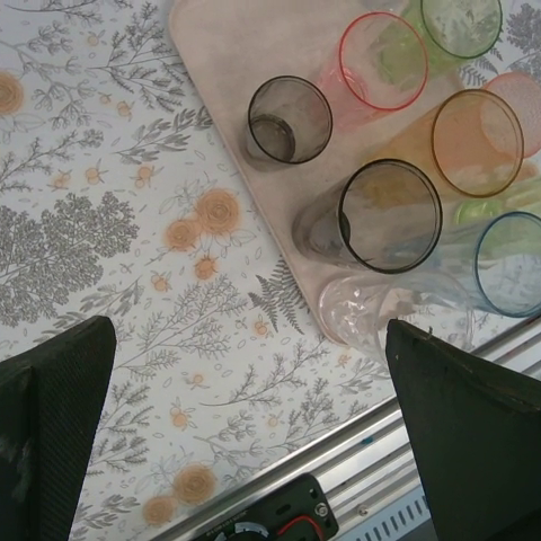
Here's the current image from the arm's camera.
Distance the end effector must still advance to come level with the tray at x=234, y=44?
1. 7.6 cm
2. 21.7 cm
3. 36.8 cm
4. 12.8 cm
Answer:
3
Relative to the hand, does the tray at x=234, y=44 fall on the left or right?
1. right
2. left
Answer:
2
